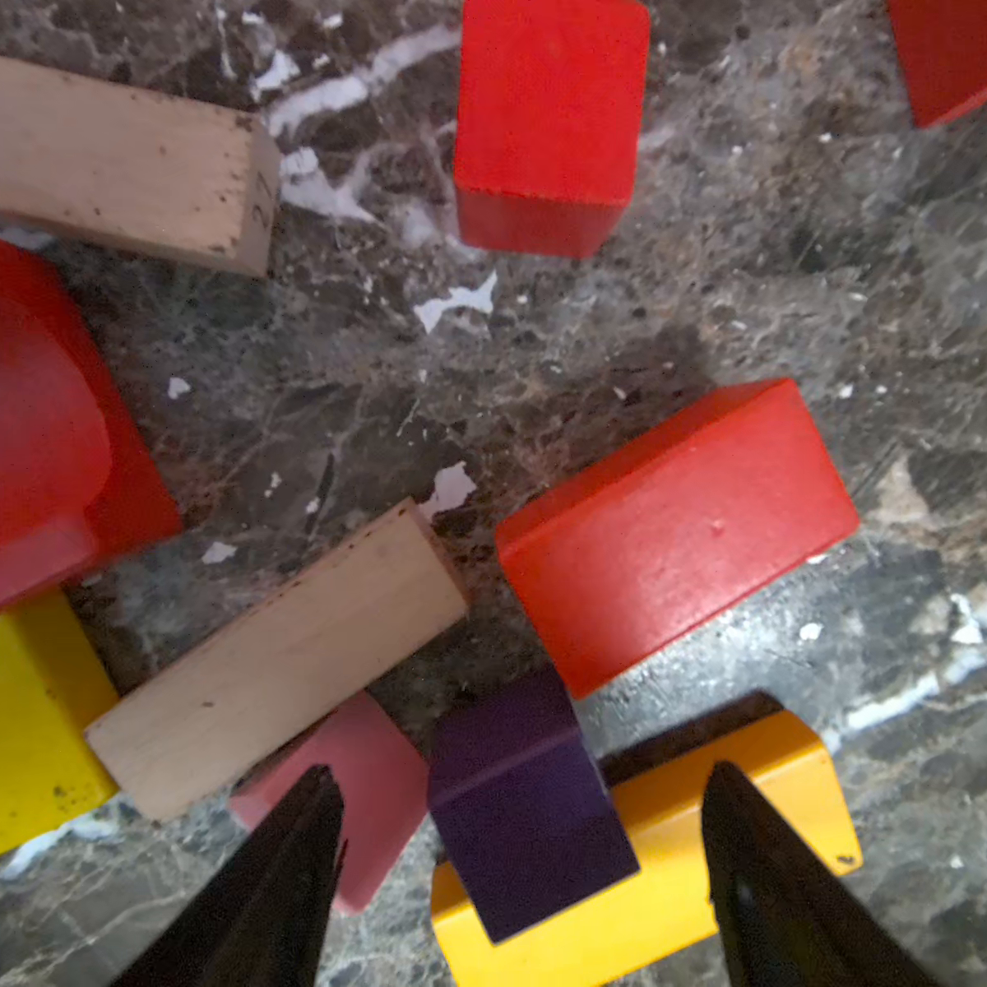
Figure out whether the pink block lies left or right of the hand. left
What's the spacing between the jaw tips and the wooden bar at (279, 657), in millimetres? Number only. 51
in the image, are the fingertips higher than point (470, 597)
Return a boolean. False
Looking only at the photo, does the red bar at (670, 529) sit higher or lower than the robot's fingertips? Higher
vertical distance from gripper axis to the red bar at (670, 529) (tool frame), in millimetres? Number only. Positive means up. 38
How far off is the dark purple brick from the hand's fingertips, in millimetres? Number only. 5
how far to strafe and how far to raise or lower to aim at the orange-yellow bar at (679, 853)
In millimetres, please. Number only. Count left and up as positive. -34, -30
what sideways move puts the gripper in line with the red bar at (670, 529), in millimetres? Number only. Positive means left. -26
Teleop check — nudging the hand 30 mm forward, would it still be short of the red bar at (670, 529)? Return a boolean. False
